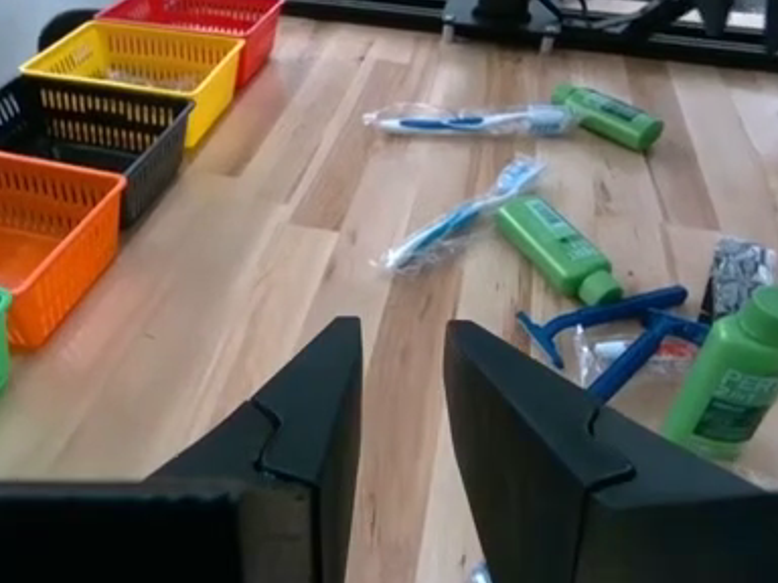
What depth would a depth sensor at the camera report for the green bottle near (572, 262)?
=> The range from the camera to the green bottle near (572, 262) is 15.9 inches.
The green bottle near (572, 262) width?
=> The true width of the green bottle near (572, 262) is 1.4 inches.
